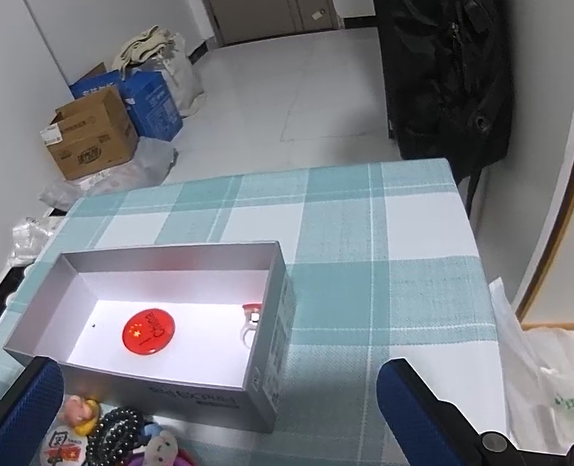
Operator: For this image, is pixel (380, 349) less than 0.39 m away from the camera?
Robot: yes
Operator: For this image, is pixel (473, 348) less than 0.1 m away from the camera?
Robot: no
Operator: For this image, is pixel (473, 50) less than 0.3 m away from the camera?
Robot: no
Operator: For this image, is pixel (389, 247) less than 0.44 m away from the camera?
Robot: yes
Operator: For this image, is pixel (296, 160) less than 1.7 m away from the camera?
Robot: yes
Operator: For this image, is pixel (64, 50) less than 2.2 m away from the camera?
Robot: yes
